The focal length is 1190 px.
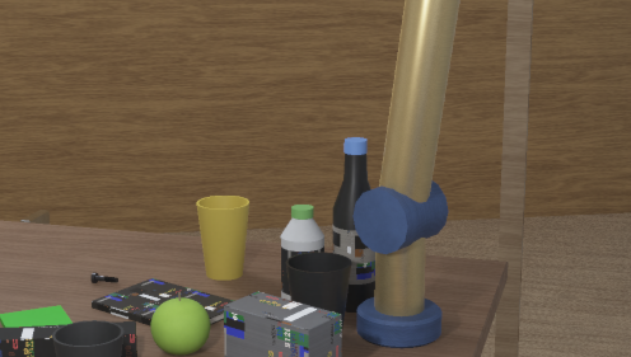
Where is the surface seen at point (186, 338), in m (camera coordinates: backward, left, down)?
(-1.429, 0.155, 0.192)

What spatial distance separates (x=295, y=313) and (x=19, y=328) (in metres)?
0.337

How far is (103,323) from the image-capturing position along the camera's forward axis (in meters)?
1.345

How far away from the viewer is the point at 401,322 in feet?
4.837

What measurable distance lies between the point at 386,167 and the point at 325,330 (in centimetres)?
22.5

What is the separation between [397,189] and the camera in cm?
145.0

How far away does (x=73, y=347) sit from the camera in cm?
127.6

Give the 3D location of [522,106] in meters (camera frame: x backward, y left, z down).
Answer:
(-2.874, -0.495, -0.174)

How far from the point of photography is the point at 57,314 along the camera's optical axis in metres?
1.575

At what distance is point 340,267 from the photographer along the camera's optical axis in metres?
1.519

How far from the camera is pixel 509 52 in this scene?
2852mm

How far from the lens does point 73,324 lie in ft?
4.394

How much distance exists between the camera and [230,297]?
165.8cm

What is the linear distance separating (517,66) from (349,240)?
1.393 metres

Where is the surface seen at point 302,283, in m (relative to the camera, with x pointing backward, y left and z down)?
(-1.464, 0.016, 0.129)
